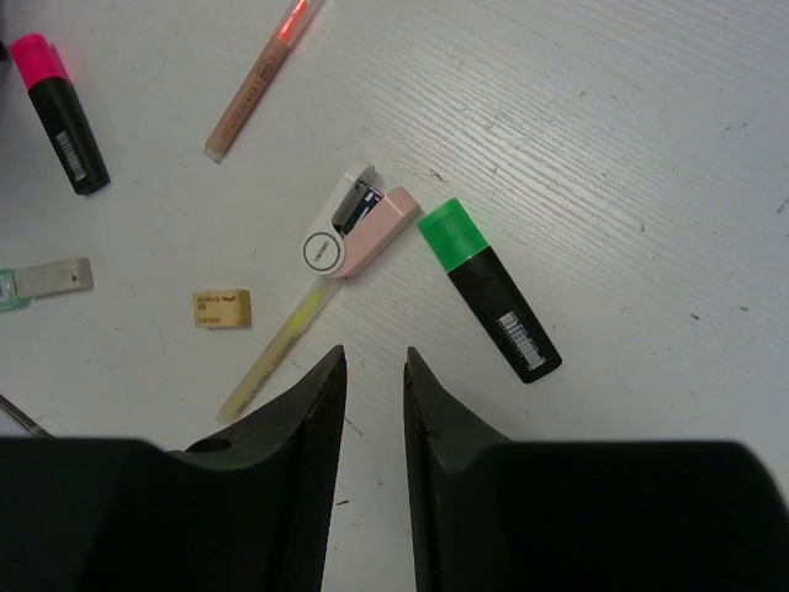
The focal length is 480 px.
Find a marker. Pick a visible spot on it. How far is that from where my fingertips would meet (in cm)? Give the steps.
Where the fingertips would meet: pixel (374, 357), depth ≈ 14.9 cm
Marker: pixel (51, 91), depth ≈ 30.9 cm
Forward = object depth - fingertip depth = 30.9 - 14.9 = 16.0 cm
Right of the fingertips ≈ -21.6 cm
Down from the fingertips ≈ -15.3 cm
Distance = √(forward² + right² + down²) = √(16.0² + (-21.6)² + (-15.3)²) = 30.9 cm
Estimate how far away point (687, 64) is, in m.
0.237
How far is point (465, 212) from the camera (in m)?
0.258
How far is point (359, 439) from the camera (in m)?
0.292
